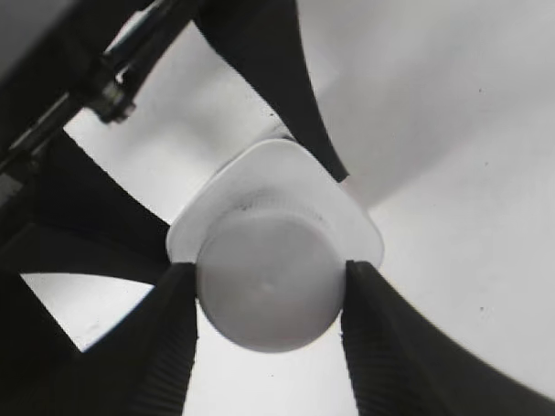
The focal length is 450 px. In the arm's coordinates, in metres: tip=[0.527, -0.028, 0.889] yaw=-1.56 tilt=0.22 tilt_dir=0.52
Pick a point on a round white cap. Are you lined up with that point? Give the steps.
Round white cap: at (267, 282)
Spot straight below the gripper: (272, 296)
Offset right in the picture ≈ -0.001 m
Offset up in the picture ≈ 0.006 m
Picture right, in the arm's axes = (cos(yaw), sin(yaw)) = (cos(-1.56), sin(-1.56)) = (0.011, -1.000)
Picture up, in the arm's axes = (-sin(yaw), cos(yaw)) = (1.000, 0.011)
Move = offset right * picture right + offset up * picture up = -0.001 * (0.011, -1.000) + 0.006 * (1.000, 0.011) = (0.006, 0.001) m
Goal = tip + move = (0.527, -0.028) + (0.006, 0.001) = (0.533, -0.027) m
Length of the move = sqrt(0.006^2 + 0.001^2) = 0.006 m
Lined up (within 0.02 m)? 0.006 < 0.02, so yes
